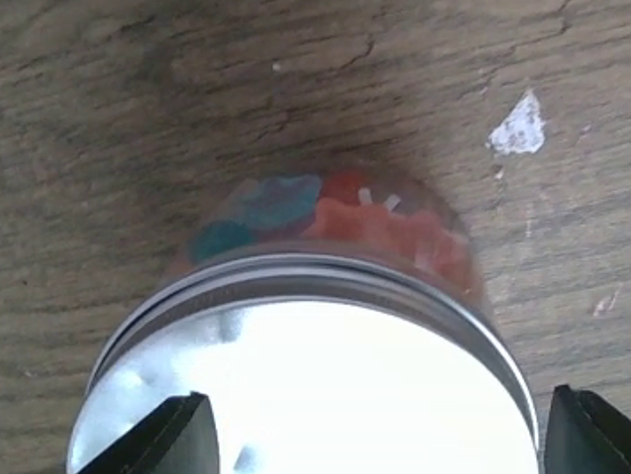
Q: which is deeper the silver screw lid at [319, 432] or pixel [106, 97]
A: Pixel [106, 97]
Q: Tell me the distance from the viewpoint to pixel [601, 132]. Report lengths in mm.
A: Around 163 mm
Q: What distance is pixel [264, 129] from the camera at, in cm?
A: Around 16.8 cm
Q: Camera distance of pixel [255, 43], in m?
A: Around 0.160 m
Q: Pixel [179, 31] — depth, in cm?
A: Around 15.9 cm
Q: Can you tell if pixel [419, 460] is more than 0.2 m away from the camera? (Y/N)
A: N
